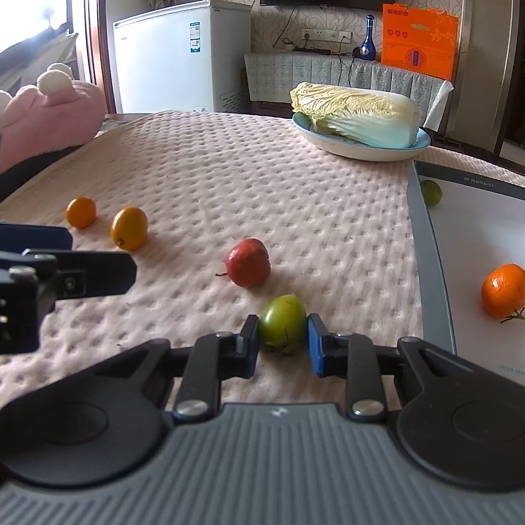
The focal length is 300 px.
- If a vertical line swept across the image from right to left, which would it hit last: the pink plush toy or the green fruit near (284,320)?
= the pink plush toy
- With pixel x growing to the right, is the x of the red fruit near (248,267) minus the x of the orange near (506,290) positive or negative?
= negative
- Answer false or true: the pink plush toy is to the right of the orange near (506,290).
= false
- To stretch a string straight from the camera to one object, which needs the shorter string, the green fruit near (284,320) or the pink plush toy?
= the green fruit
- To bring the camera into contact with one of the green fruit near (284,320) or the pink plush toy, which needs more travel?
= the pink plush toy
